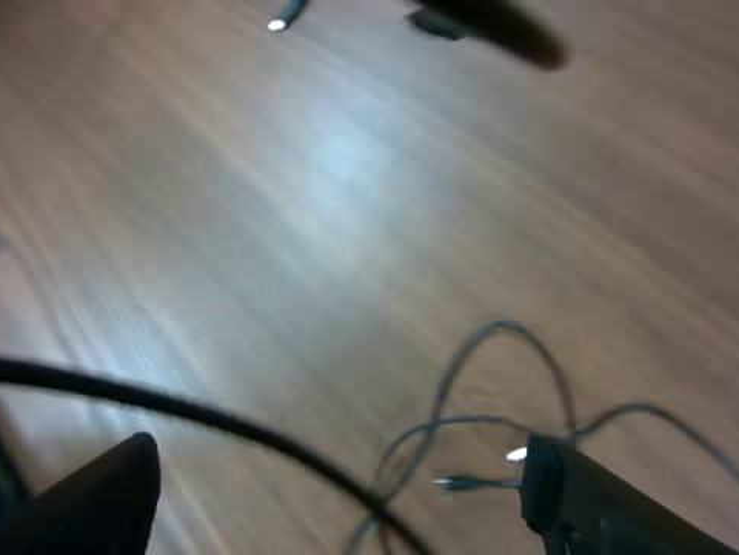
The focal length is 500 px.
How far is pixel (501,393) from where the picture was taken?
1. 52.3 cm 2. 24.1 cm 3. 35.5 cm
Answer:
3. 35.5 cm
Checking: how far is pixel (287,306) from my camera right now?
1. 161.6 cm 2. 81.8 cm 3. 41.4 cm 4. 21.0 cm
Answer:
3. 41.4 cm
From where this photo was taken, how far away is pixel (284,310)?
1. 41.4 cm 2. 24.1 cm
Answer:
1. 41.4 cm
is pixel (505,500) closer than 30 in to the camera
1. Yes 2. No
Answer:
1. Yes
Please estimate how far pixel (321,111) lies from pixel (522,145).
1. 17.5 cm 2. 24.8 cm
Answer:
1. 17.5 cm
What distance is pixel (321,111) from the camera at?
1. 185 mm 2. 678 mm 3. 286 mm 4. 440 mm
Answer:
4. 440 mm
